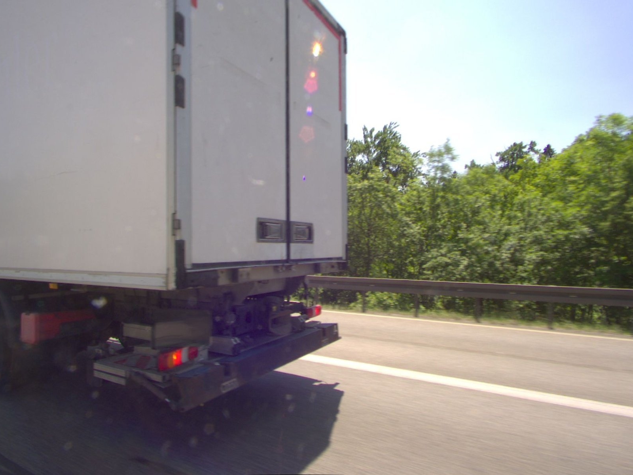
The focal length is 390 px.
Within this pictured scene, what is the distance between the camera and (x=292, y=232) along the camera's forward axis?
317 centimetres

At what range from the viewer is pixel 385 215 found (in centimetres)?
1667

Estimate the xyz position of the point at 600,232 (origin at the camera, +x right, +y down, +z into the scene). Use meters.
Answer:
(10.21, -0.15, 14.63)

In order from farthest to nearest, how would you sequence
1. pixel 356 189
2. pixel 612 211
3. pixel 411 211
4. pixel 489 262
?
pixel 411 211
pixel 489 262
pixel 612 211
pixel 356 189

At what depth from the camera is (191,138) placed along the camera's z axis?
236cm

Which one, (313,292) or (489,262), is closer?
(313,292)

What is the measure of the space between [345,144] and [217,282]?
2.38m

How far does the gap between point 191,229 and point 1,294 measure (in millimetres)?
2772

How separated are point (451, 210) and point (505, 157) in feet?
93.1

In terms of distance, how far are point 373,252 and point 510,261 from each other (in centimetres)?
594

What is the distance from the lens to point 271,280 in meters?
2.85

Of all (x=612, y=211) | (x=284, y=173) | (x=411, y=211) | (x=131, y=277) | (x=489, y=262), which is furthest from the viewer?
(x=411, y=211)

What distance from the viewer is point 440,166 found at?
1821 cm

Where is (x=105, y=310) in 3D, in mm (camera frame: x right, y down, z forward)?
(-2294, 766, 4081)

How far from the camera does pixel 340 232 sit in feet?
13.1

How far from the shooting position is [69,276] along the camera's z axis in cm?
303

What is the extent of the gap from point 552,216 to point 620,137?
3.99m

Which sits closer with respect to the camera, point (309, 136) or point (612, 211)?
point (309, 136)

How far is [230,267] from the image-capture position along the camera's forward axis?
2.46 m

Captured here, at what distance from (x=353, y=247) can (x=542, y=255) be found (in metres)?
12.4

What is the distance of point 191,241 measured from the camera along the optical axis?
2.34 meters

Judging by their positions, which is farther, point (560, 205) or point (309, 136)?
point (560, 205)

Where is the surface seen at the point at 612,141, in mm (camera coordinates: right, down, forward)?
(11144, -3477, 15407)
